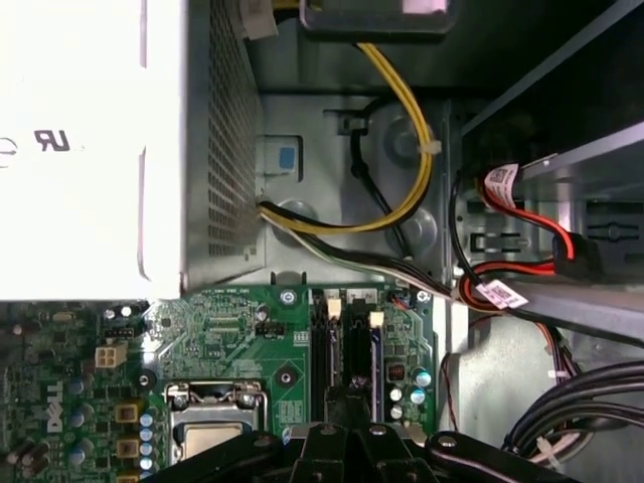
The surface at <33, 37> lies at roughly 2.8 inches from the camera.
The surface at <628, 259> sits 9.0 inches from the camera.
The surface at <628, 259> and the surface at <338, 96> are 7.6 inches apart.
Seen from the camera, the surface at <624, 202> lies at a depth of 9.0 inches.
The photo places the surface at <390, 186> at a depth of 9.1 inches.
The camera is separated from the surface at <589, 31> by 4.9 inches.
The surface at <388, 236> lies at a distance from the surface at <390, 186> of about 1.1 inches.
